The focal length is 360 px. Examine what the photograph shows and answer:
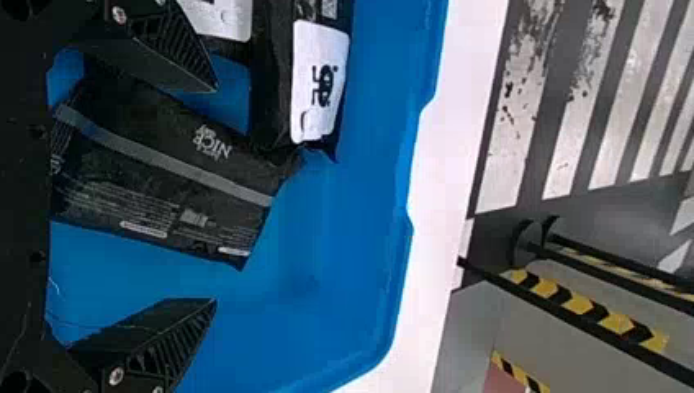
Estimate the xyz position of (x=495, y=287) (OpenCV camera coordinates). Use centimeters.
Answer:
(93.2, 58.3, 222.8)

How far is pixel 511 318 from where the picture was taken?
2.350m

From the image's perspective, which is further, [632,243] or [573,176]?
[632,243]

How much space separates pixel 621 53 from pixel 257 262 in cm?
299.7

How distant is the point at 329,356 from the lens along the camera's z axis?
0.858 feet

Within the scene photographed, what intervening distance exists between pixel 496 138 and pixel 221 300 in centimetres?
175.8

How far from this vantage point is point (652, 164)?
140.00 inches

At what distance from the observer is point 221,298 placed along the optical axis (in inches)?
10.68

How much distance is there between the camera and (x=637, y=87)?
8.903ft

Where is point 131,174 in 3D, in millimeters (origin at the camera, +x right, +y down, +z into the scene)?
(-111, -11, 181)

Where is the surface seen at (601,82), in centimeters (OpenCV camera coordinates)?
(167.4, -74.2, 231.1)

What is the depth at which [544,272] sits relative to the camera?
229.6cm

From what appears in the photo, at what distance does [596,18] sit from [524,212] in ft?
3.890

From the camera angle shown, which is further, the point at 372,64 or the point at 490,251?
the point at 490,251

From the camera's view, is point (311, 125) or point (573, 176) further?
point (573, 176)

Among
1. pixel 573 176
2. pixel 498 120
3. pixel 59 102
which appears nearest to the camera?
pixel 59 102

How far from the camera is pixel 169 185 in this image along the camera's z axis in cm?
19.3

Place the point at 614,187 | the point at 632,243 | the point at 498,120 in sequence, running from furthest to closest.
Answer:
the point at 632,243 > the point at 614,187 > the point at 498,120

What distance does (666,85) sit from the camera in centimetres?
312.6

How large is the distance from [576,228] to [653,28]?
1557 mm

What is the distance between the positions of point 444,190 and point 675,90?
4.274 metres

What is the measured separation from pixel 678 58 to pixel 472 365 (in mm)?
3196

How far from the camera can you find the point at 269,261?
287mm
